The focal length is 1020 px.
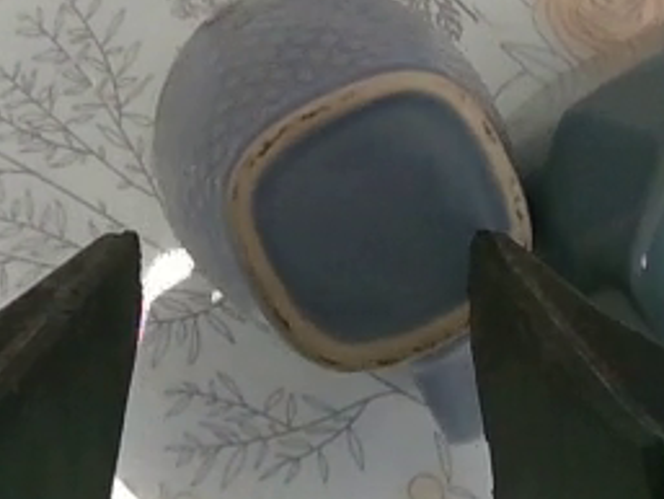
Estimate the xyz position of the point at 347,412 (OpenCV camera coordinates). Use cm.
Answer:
(0.4, 3.8, 24.5)

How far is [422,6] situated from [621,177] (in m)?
0.12

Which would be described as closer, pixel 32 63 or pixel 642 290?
pixel 642 290

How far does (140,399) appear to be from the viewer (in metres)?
0.25

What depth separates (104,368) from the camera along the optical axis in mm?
126

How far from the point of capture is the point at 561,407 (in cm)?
9.5

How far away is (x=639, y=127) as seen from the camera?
137mm

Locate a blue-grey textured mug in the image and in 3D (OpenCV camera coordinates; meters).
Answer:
(350,179), at (0.003, -0.010, 0.148)

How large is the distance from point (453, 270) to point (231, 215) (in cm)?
3.4

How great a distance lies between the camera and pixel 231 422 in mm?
247

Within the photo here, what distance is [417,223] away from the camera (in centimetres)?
15.1

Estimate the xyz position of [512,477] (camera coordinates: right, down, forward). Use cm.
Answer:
(2.1, 2.6, 12.0)

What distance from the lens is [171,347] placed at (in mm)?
246

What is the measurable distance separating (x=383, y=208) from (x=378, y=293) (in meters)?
0.01

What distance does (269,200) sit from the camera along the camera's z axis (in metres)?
0.15

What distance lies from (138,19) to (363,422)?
0.11m
